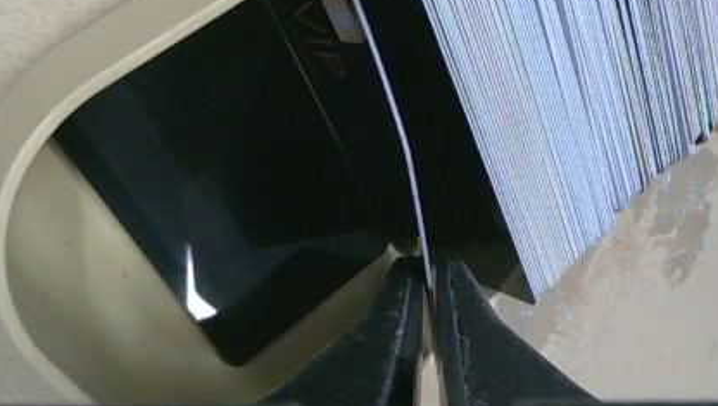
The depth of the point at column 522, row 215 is 6.2 inches.
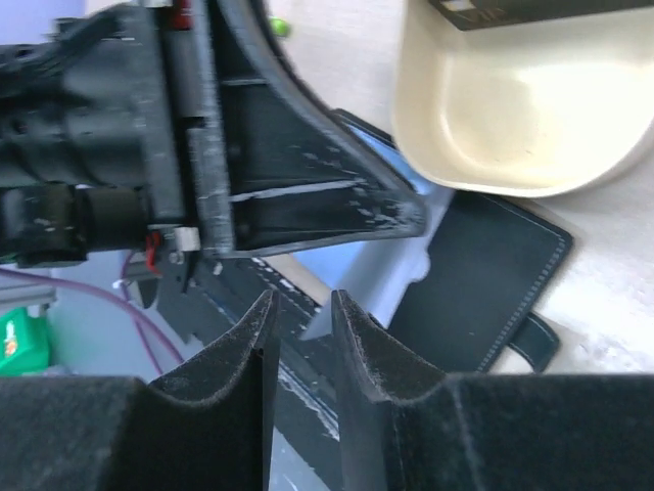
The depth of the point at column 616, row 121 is 7.3 inches.
